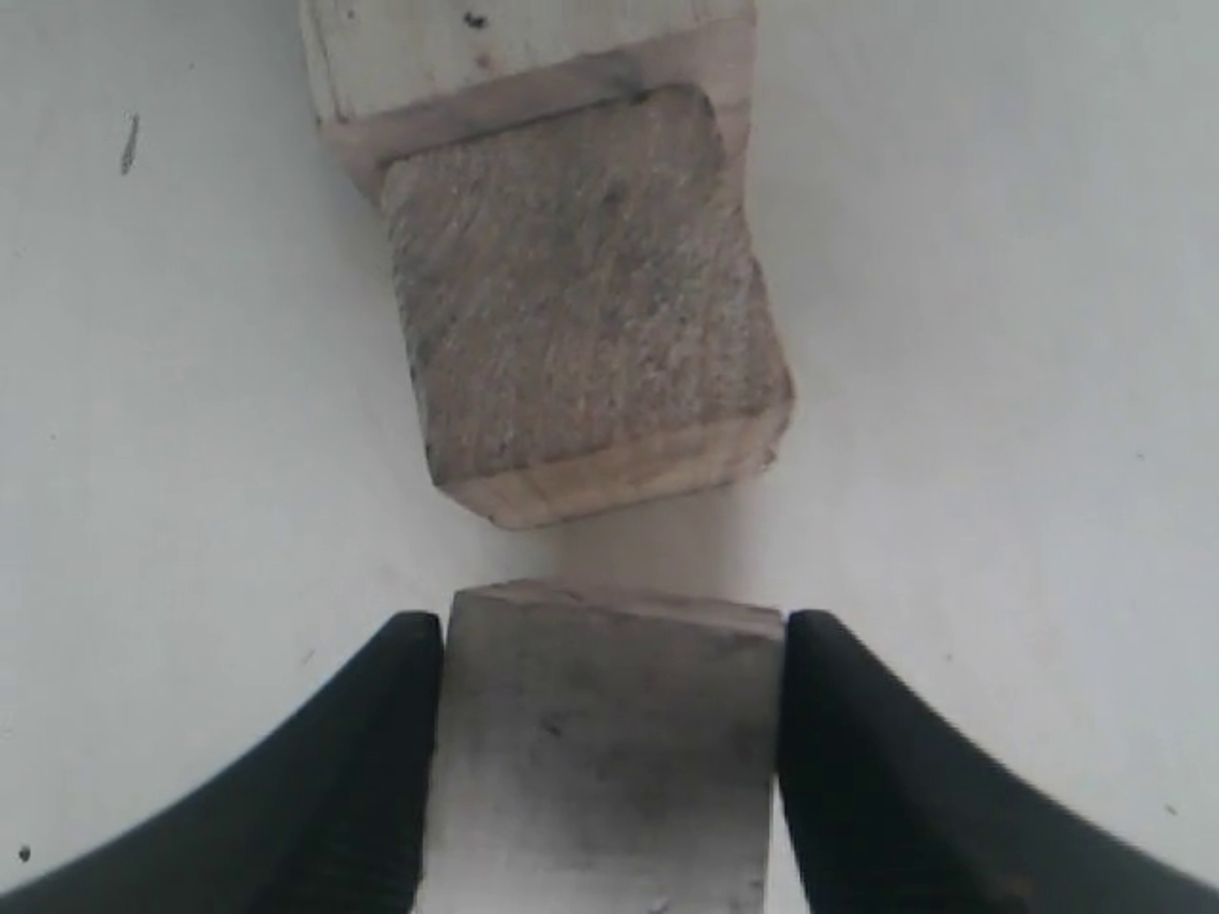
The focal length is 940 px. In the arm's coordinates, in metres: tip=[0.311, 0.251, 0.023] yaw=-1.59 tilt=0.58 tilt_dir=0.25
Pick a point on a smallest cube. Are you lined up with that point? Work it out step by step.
Smallest cube: pixel (606, 772)
Spot straight below the gripper: (602, 669)
Gap right in the picture ~ 0.002 m
Gap up in the picture ~ -0.010 m
Picture right, in the arm's axes = (cos(yaw), sin(yaw)) = (cos(-1.59), sin(-1.59)) = (-0.019, -1.000)
Picture up, in the arm's axes = (-sin(yaw), cos(yaw)) = (1.000, -0.019)
Move = gap right * picture right + gap up * picture up = 0.002 * (-0.019, -1.000) + (-0.010) * (1.000, -0.019) = (-0.010, -0.002) m
New position = tip + move = (0.311, 0.251) + (-0.010, -0.002) = (0.301, 0.249) m
Distance to move = sqrt((-0.010)**2 + (-0.002)**2) = 0.010 m
Lined up (within 0.02 m)? 0.010 < 0.02, so yes
